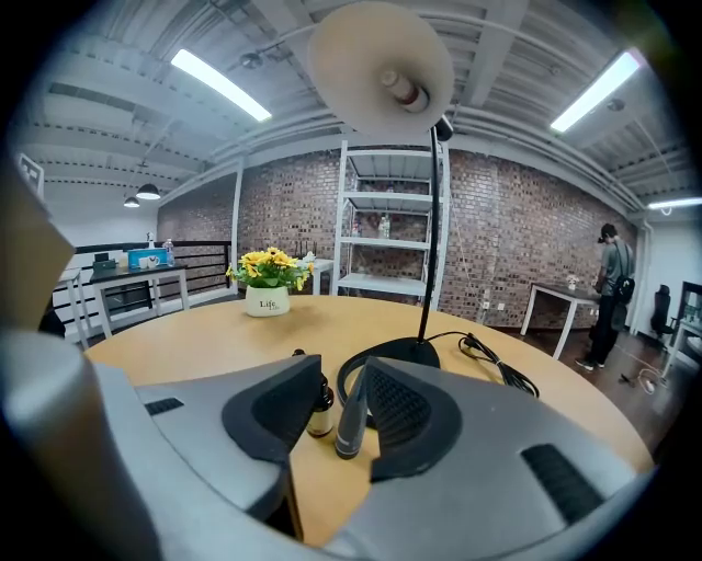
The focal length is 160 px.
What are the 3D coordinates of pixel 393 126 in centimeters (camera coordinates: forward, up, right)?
(15.6, 17.7, 5.5)

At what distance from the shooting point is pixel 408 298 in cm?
208.8

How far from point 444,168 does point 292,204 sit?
6.859 ft

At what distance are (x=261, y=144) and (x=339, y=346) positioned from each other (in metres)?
3.20

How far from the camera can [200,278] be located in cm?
244.4

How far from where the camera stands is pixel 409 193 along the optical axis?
6.275 feet

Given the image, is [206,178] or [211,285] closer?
[211,285]

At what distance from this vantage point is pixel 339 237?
1.54m

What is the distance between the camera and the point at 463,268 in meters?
1.85

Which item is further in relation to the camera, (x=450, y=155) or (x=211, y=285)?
(x=211, y=285)

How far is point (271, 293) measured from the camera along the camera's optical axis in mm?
416

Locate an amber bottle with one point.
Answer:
(321, 412)

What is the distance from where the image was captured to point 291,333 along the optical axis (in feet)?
1.14

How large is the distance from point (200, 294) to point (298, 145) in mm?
2996

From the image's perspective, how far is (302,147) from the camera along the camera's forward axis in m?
2.20

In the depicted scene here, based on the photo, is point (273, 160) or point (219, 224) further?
point (219, 224)

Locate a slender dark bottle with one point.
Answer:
(349, 414)

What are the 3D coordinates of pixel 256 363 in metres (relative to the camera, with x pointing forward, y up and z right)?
(0.239, -0.152, -0.155)

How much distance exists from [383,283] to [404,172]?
1326mm
